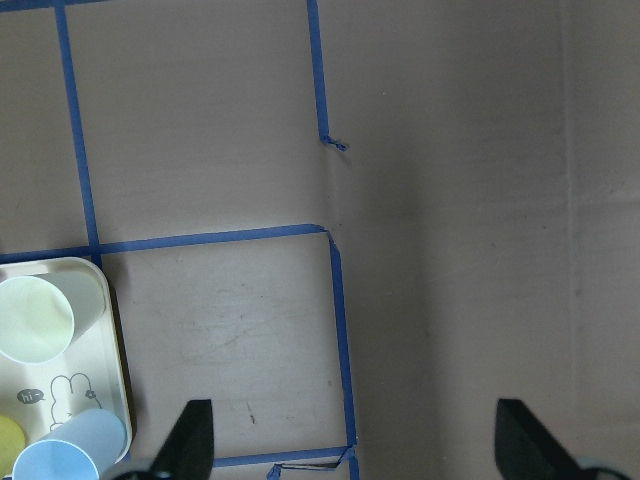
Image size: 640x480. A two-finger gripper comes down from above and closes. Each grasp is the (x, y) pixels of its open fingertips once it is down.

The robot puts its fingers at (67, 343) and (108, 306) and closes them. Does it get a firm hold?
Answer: No

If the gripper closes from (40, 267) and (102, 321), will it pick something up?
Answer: Yes

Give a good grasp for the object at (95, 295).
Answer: [[54, 256], [103, 331]]

